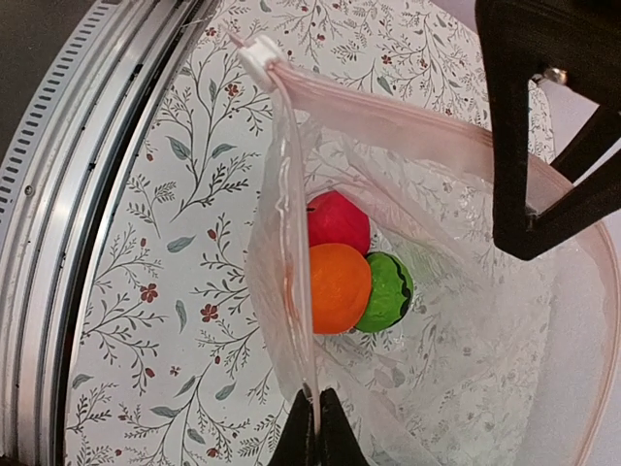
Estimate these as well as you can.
**Question:** What's the depth to pixel x=297, y=401?
**Answer:** 0.083 m.

**Question:** If I drew a straight line from pixel x=374, y=54 to pixel x=200, y=282, how long would it be?
**Answer:** 0.385 m.

**Question:** Estimate the real-world distance between pixel x=356, y=358 and pixel x=396, y=365.
**Answer:** 0.058 m.

